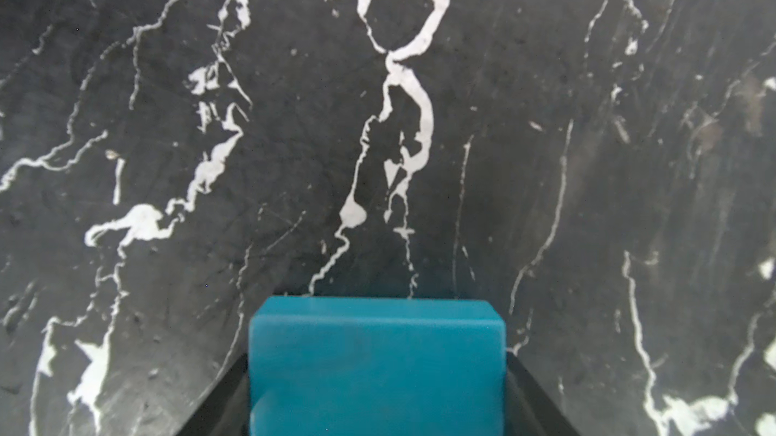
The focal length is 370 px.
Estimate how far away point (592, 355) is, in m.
0.102
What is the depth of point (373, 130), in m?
0.101
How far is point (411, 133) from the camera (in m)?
0.101
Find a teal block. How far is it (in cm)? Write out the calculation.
Location: (372, 374)
Endpoints: (249, 372), (503, 378)
Size in pixels = √((503 − 249)² + (378 − 372)²) = 254 px
Actual size ≈ 5.7 cm
Distance = focal length × actual size / size in pixels = 370 × 5.7 / 254 = 8.3 cm
